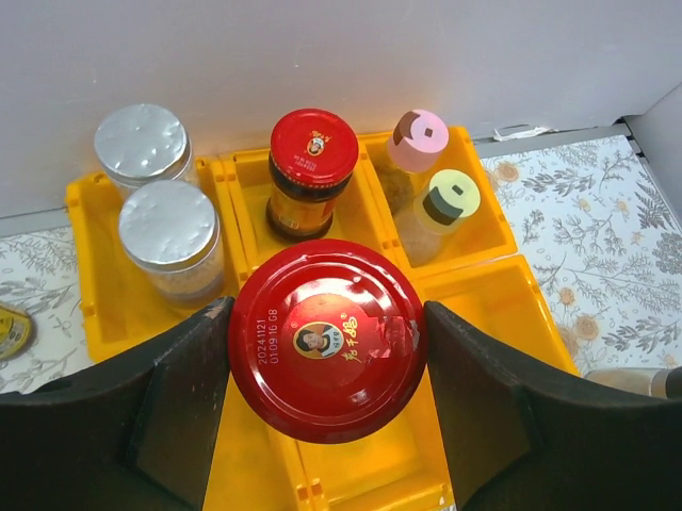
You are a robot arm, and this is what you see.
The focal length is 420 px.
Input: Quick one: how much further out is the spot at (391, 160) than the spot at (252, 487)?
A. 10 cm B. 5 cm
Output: B
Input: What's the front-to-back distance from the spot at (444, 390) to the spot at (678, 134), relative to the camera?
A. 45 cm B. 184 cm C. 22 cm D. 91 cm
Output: A
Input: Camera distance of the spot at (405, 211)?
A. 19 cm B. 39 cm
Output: B
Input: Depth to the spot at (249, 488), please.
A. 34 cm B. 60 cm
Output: A
